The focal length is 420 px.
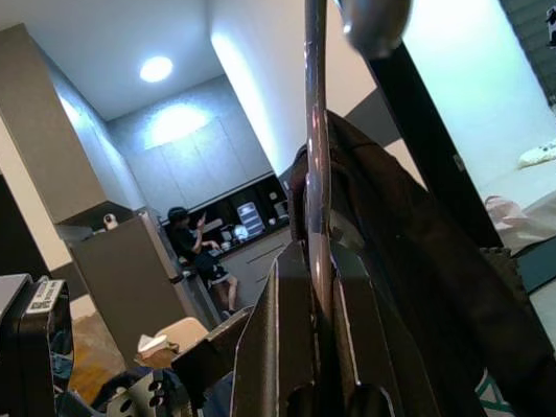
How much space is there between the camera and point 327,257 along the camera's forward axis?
87 mm

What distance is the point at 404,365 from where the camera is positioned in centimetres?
7.1

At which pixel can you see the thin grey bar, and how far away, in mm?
[318,137], 97 mm

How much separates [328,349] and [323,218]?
2.8 centimetres

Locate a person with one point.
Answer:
(201, 252)

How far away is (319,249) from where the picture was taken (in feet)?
0.290

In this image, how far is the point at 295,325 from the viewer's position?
0.243 ft

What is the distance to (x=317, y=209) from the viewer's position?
93 mm

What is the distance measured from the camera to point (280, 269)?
8.5 centimetres

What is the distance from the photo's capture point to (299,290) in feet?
0.267

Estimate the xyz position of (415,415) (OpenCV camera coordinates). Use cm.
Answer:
(2.1, 3.1, 6.5)

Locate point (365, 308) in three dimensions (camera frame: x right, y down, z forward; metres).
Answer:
(0.016, 0.018, 0.078)

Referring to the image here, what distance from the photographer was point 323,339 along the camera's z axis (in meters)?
0.076
